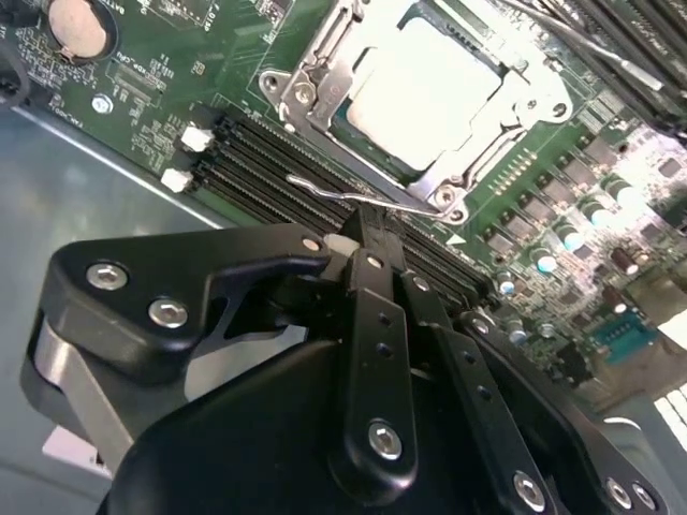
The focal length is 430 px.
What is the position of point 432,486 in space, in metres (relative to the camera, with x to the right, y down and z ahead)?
(0.014, 0.036, 0.066)

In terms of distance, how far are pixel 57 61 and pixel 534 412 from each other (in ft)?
0.655

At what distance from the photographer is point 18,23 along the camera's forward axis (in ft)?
0.481

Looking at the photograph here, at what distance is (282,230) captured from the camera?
0.111 m

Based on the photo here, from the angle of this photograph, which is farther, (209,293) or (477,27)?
(477,27)

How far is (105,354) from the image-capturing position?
67 mm

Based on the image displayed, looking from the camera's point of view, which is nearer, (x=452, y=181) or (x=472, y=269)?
(x=452, y=181)

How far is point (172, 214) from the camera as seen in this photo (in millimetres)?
179

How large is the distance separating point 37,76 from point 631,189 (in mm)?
237

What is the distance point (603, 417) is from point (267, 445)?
201mm

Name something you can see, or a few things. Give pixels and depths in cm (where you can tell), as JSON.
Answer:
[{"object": "thin wire locking lever", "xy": [317, 190]}, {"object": "silver cpu cover", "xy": [304, 94], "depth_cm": 15.8}, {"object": "coin battery", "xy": [77, 27], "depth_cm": 14.9}]

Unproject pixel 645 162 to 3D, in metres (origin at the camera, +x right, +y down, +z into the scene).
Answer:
(0.121, -0.037, 0.168)

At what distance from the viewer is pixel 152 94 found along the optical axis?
166 mm

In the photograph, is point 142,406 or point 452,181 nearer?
point 142,406

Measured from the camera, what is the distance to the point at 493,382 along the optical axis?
0.089 m

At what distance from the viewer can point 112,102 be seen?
0.169 meters

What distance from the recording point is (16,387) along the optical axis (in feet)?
0.843

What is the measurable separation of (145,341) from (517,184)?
15.8 cm
